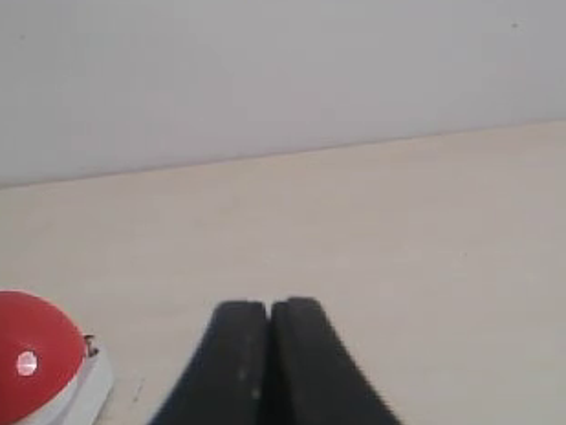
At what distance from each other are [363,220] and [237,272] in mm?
92

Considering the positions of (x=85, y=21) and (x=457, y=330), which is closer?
(x=457, y=330)

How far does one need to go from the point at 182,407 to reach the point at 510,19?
59.8cm

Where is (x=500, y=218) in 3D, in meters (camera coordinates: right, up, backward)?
(0.135, -0.003, -0.569)

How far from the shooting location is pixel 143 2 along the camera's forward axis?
66.3cm

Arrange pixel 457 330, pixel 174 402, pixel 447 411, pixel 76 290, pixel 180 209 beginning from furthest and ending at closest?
pixel 180 209 → pixel 76 290 → pixel 457 330 → pixel 447 411 → pixel 174 402

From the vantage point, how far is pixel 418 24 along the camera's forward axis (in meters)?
0.650

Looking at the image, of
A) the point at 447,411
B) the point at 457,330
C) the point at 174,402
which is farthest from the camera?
the point at 457,330

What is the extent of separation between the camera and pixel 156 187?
0.703m

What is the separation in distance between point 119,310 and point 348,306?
14.2cm

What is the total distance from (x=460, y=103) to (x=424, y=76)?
1.40 inches

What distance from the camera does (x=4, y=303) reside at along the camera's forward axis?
1.486 feet

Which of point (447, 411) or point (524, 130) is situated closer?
point (447, 411)

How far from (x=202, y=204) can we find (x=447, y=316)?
0.767 ft

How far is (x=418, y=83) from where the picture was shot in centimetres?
67.5

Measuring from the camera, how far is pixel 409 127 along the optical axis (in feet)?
2.279

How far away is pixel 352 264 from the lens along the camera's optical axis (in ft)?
1.809

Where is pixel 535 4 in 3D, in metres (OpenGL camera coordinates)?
(0.179, 0.147, -0.635)

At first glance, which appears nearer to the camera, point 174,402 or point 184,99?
point 174,402

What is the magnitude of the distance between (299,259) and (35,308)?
6.97 inches

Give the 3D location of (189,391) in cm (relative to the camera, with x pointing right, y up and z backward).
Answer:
(-1.0, -1.8, -9.4)

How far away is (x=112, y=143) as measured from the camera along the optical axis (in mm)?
729

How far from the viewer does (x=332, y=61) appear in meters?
0.672
